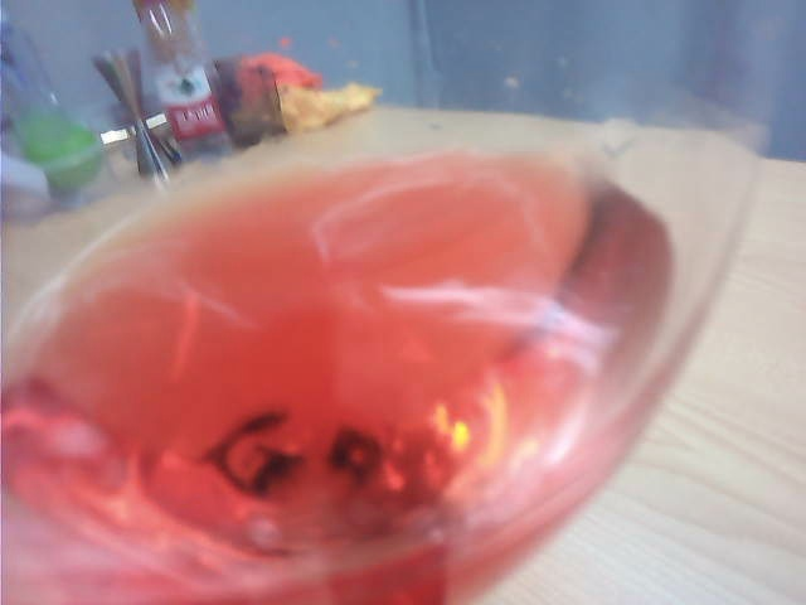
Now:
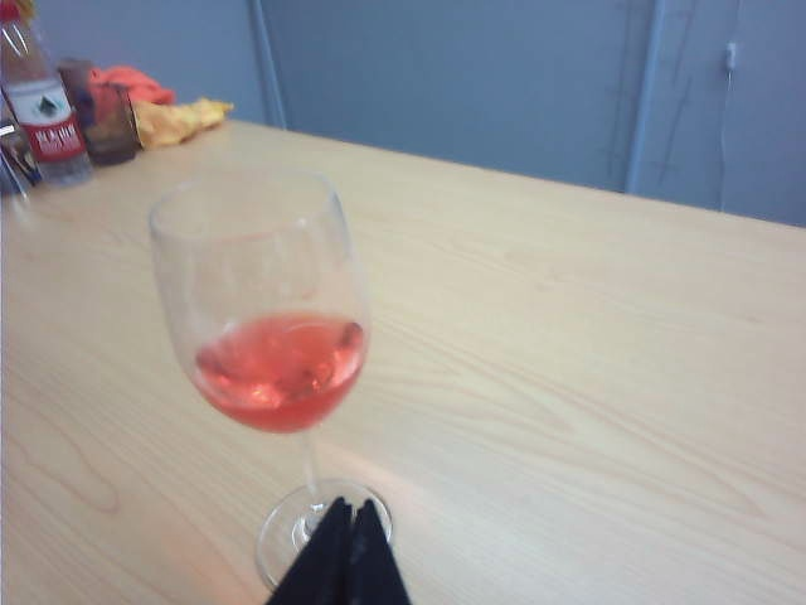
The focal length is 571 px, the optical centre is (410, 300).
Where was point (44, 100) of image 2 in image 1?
[184, 81]
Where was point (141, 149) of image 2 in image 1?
[285, 131]
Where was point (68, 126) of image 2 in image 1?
[206, 106]
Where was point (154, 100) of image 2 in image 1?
[301, 84]
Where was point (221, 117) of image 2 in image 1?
[368, 101]
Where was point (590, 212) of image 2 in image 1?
out of view
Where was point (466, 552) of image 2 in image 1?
out of view
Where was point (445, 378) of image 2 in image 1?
[663, 428]
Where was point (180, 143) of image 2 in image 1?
[325, 125]
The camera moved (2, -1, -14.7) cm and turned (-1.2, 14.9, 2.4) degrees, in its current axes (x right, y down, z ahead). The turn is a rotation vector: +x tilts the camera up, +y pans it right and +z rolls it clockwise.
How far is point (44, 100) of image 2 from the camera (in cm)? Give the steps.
Match in image 1: (184, 81)
Lens distortion: small
With the camera's turn undone = (184, 81) rotated by (1.2, -14.9, -2.4) degrees = (-27, 45)
Parallax in x = -27 - 44 = -71 px
Pixels from centre = -27 - 410 = -437 px
Depth = (focal length * move right - pixels from centre * move ahead) / parallax = (571 * 2 - (-437) * (-14.7)) / (-71) = (1142 - 6423.9) / (-71) = -5281.9 / (-71) = 74.4 cm
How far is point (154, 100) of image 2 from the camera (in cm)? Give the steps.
Match in image 1: (301, 84)
Lens distortion: small
With the camera's turn undone = (301, 84) rotated by (1.2, -14.9, -2.4) degrees = (123, 58)
Parallax in y = 58 - 100 = -42 px
Pixels from centre = 58 - 300 = -242 px
Depth = (focal length * move down - pixels from centre * move ahead) / parallax = (571 * (-1) - (-242) * (-14.7)) / (-42) = (-571 - 3557.4) / (-42) = -4128.4 / (-42) = 98.3 cm
